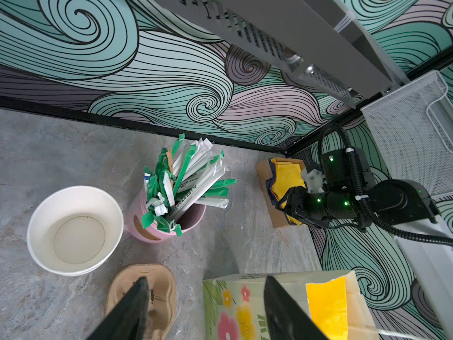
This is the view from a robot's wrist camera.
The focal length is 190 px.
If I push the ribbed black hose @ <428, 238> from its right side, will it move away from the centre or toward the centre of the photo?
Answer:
toward the centre
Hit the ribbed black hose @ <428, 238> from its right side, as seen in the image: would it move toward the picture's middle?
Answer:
yes
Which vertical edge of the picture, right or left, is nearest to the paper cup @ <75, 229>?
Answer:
left
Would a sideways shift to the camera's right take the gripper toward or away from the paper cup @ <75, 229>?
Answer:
away from
